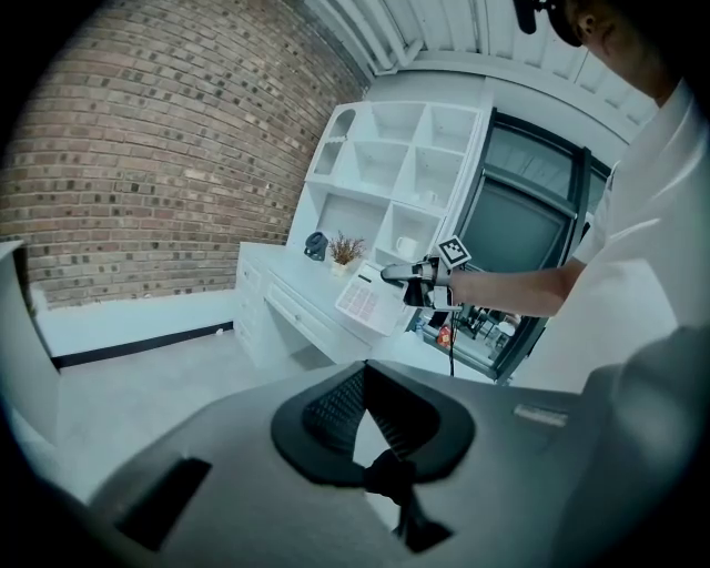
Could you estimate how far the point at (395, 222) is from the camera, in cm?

Somewhere near 92.8 cm.

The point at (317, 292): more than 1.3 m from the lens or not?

no

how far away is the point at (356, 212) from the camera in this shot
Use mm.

I'd estimate 1222 mm.

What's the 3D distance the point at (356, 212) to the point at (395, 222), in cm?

approx 41.7 cm

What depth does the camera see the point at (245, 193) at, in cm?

I'd say 90.3 cm.

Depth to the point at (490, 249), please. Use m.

1.151 m.

